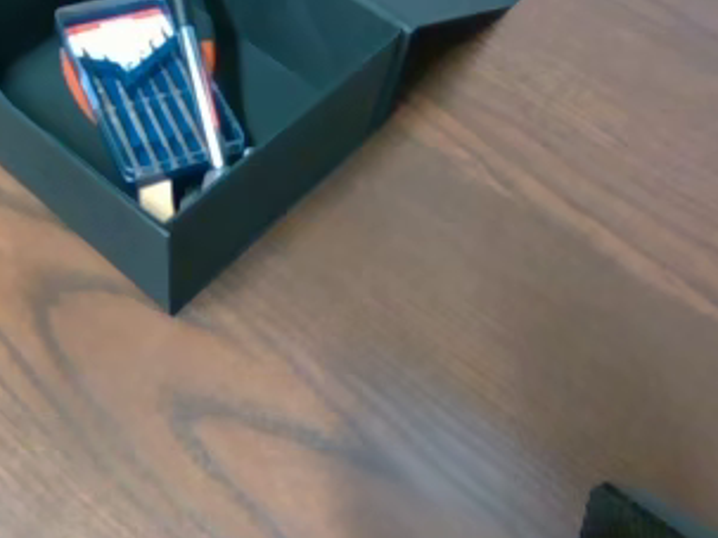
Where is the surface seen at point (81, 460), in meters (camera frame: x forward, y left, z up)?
(0.339, 0.128, -0.089)

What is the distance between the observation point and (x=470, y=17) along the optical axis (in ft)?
1.657

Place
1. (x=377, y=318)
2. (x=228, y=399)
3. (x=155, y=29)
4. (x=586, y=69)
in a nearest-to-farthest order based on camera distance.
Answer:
1. (x=228, y=399)
2. (x=377, y=318)
3. (x=155, y=29)
4. (x=586, y=69)

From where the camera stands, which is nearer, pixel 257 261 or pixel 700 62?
pixel 257 261

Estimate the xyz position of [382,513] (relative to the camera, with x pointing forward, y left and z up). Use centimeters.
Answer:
(36.2, -0.9, -11.2)

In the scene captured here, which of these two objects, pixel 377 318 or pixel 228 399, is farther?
pixel 377 318

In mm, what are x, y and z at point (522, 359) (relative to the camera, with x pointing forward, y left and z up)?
(421, -81, -46)

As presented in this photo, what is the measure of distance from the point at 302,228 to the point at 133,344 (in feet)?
0.382

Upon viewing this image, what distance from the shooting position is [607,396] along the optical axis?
1.381ft

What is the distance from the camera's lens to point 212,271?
15.58 inches

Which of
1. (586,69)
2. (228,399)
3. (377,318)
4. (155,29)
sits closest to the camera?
(228,399)

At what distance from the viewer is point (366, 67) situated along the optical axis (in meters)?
0.401

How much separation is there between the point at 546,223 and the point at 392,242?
93mm

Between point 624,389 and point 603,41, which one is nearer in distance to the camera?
point 624,389

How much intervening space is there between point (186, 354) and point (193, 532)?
8.7 cm

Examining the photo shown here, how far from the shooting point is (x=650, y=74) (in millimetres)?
557

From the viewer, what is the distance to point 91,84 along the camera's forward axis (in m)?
0.417

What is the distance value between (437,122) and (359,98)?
0.091 meters

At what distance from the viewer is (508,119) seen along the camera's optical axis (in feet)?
1.670

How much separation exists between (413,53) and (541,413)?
24.9cm

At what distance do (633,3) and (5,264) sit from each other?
0.472m

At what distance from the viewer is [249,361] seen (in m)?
0.385

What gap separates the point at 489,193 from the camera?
47.4 cm
